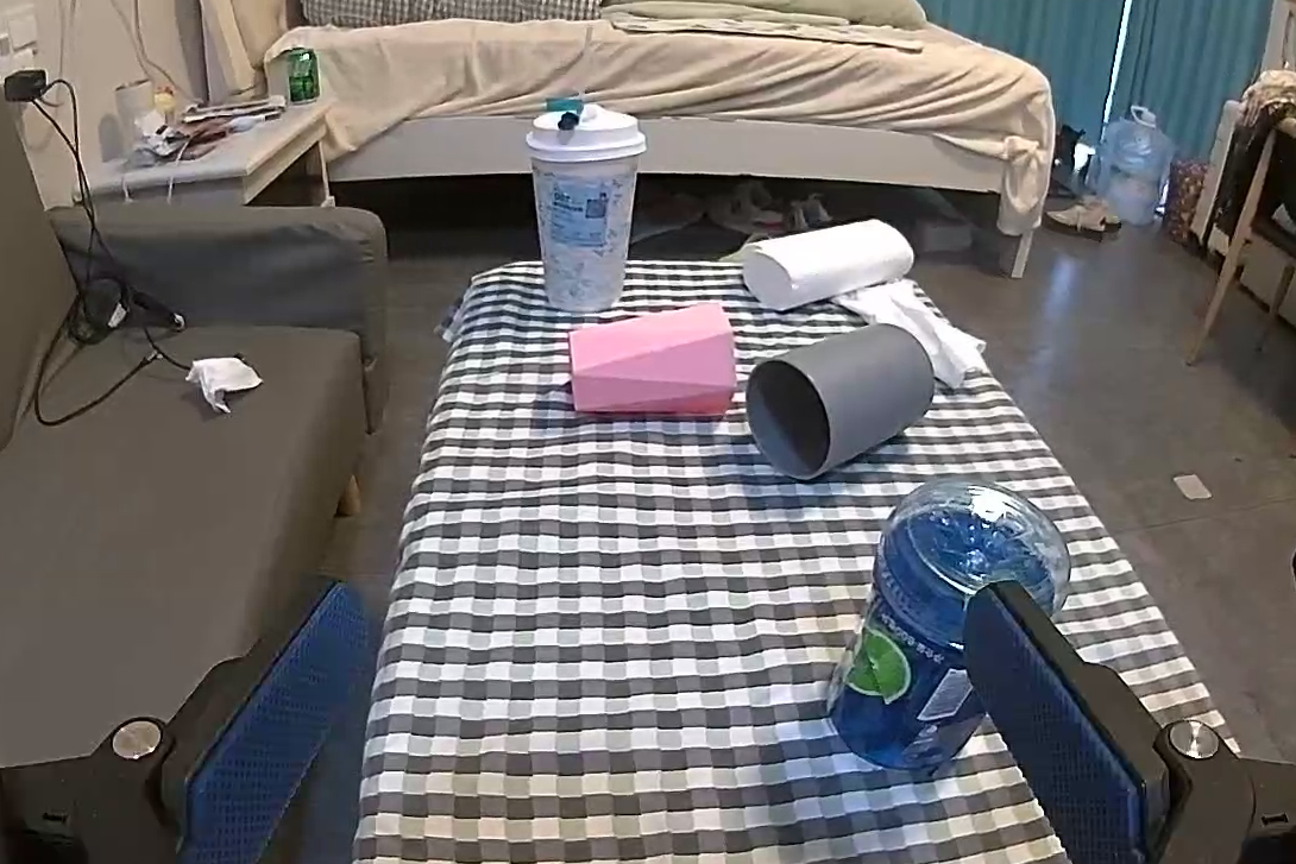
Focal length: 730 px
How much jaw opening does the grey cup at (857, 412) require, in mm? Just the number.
67
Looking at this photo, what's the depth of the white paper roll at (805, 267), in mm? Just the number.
564
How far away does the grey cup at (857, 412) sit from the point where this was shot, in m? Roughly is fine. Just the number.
0.39
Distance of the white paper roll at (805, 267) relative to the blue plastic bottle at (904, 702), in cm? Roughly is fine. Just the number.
39
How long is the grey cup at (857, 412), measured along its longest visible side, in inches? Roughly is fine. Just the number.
5
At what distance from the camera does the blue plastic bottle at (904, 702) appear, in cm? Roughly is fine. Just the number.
23
